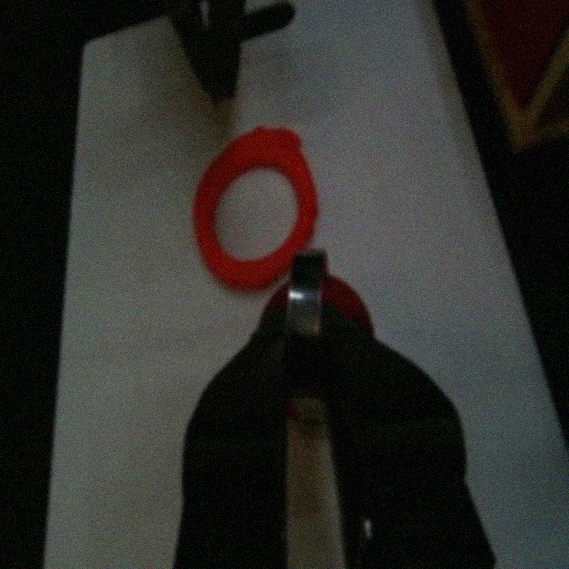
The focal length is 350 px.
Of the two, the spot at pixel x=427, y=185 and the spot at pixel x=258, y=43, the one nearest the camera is the spot at pixel x=427, y=185.
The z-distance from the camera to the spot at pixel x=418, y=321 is 18cm.
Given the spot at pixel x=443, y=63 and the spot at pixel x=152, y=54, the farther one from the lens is the spot at pixel x=152, y=54.
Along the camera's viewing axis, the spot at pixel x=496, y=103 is 20cm out.
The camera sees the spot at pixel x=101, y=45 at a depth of 28cm.
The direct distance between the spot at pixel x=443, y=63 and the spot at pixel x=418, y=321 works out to 13cm.
